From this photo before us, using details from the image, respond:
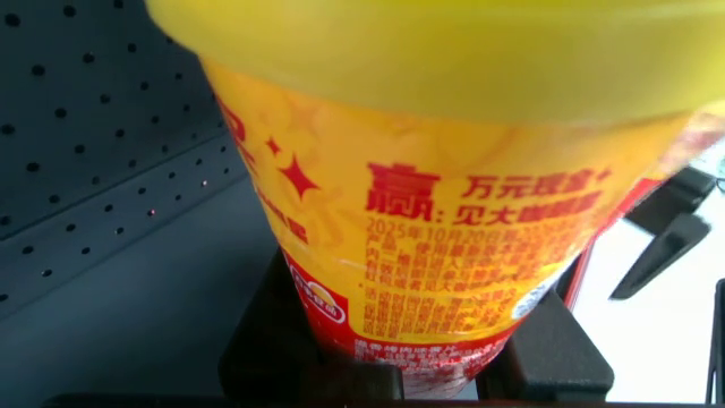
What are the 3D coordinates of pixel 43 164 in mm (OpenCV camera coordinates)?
(-190, -26, 219)

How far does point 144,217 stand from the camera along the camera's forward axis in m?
0.29

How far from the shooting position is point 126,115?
24.4 cm

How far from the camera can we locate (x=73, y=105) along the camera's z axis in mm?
216

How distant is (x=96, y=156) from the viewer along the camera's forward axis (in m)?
0.24

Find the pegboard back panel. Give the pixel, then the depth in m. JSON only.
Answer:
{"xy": [79, 125], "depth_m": 0.224}

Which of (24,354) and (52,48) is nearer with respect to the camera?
(52,48)

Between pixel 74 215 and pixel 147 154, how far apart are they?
0.06 metres

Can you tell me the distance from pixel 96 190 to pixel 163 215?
0.06 metres

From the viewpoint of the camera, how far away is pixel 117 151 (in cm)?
25.0

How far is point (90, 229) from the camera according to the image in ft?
0.85

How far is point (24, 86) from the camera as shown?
0.637ft

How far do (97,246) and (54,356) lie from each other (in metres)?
0.08

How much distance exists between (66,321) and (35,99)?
151 millimetres

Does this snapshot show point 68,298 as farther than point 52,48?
Yes

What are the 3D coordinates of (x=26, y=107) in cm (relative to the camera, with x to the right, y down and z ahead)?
(-18.2, -5.5, 19.9)

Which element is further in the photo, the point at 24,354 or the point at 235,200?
the point at 235,200

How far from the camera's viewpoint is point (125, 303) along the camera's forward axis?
0.883 feet
